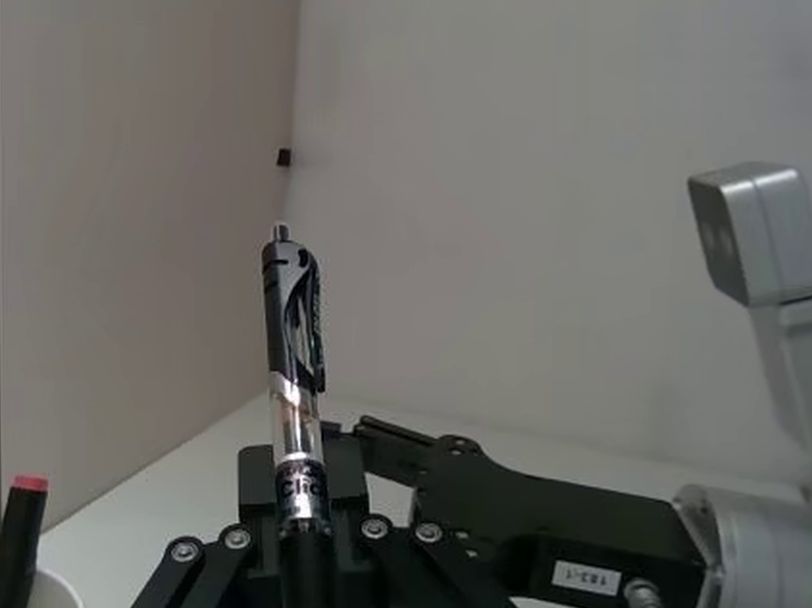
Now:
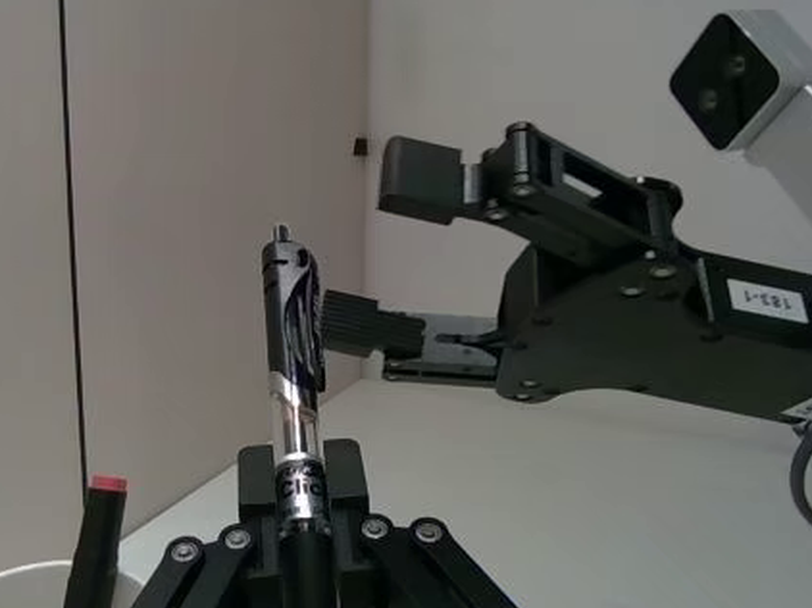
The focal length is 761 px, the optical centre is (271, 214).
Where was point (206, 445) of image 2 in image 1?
[123, 446]
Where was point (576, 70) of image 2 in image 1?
[492, 95]
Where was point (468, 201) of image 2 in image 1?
moved
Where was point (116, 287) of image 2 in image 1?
[39, 288]
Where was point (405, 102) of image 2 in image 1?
[330, 116]
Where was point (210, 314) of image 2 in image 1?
[132, 317]
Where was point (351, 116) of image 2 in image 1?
[275, 126]
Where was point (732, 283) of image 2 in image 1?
moved
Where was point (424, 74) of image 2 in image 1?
[350, 89]
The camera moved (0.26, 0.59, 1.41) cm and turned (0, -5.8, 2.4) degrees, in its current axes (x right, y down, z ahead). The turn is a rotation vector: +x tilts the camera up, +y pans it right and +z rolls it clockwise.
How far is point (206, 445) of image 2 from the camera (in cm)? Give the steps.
Same point in image 1: (123, 446)
Lens distortion: small
Corrected for the turn = (123, 446) rotated by (0, 5.8, -2.4) degrees = (211, 447)
Shift in x = 211 - 206 = 5 px, too small to triangulate
Depth ~ 59.1 cm
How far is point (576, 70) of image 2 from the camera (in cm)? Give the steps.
Same point in image 1: (492, 95)
Lens distortion: small
Corrected for the turn = (492, 95) rotated by (0, 5.8, -2.4) degrees = (573, 80)
Shift in y = 80 - 70 = 10 px
Pixels from centre = 80 - 214 = -134 px
Depth = (focal length * move down - pixels from centre * move ahead) / shift = (761 * 0.59 - (-134) * 1.41) / 10 = (448.99 - (-188.94)) / 10 = 637.93 / 10 = 63.8 cm
